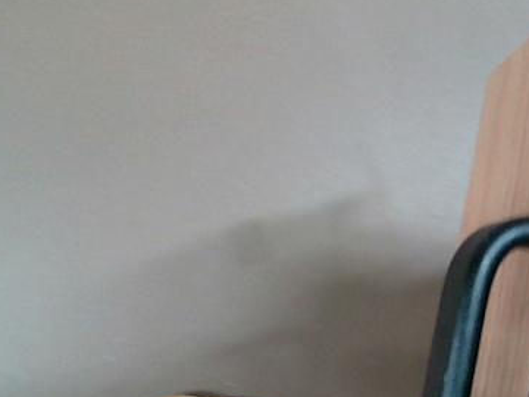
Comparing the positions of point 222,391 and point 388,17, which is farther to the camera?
point 388,17

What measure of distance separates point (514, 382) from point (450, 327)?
64 mm

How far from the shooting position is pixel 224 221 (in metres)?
0.376

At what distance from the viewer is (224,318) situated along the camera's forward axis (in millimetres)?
367

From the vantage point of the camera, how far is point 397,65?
397 millimetres

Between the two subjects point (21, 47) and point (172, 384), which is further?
point (21, 47)

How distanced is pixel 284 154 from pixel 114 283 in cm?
13.9

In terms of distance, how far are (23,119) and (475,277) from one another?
33.3 cm

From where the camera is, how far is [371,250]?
0.378 metres

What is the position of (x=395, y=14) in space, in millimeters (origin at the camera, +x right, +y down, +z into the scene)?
(91, -126, 402)

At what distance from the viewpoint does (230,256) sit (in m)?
0.373

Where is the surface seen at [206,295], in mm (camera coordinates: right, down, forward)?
(-38, 64, 369)

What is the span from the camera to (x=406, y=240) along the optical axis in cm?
38.1

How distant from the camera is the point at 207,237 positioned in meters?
0.374

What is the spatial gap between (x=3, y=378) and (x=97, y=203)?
0.125 metres

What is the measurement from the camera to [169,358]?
1.189ft
